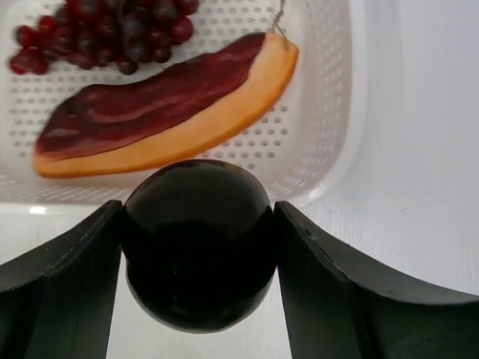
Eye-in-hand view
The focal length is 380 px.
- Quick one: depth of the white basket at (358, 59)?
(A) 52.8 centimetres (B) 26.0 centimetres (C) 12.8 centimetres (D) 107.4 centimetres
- B
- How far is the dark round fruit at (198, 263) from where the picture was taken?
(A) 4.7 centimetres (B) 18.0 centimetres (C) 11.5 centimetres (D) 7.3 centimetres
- C
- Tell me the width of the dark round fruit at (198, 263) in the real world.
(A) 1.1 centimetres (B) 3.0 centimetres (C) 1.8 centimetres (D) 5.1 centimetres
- D
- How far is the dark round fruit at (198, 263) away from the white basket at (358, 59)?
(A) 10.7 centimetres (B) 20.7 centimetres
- B
